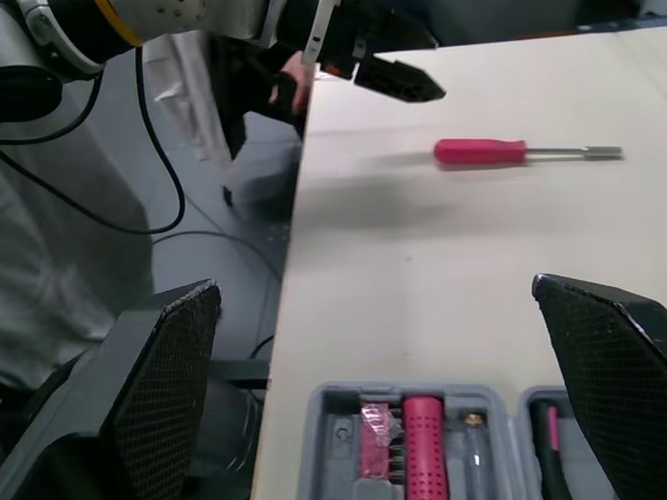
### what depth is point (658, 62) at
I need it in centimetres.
53.8 cm

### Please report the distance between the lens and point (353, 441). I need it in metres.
0.284 m

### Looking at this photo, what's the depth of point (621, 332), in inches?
2.8 in

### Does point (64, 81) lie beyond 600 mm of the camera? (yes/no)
no

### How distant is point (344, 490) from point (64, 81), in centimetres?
34.1 cm

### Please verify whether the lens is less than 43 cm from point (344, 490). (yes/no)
yes

